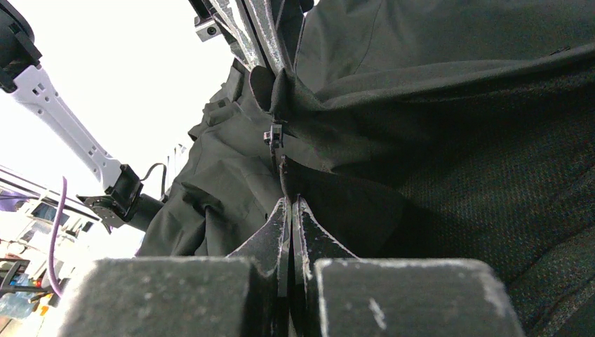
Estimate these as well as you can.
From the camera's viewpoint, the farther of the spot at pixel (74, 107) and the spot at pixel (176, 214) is the spot at pixel (74, 107).
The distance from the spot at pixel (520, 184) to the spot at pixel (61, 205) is 22 inches.
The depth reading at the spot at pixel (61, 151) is 16 inches.
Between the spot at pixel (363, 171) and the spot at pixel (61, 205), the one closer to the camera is the spot at pixel (363, 171).
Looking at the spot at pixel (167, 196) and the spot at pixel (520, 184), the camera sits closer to the spot at pixel (520, 184).
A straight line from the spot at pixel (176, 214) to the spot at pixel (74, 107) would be 20 inches long.
